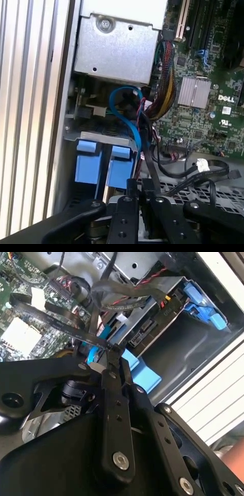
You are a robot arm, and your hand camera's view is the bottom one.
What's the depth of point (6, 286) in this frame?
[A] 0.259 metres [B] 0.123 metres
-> [A]
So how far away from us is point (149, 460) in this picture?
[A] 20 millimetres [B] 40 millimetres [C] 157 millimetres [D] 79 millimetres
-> [D]
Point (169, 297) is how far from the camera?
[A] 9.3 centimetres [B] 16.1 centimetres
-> [B]
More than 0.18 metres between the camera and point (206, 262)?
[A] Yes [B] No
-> [B]
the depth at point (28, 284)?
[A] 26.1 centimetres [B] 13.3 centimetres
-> [A]
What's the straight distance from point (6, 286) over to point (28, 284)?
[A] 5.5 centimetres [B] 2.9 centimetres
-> [B]
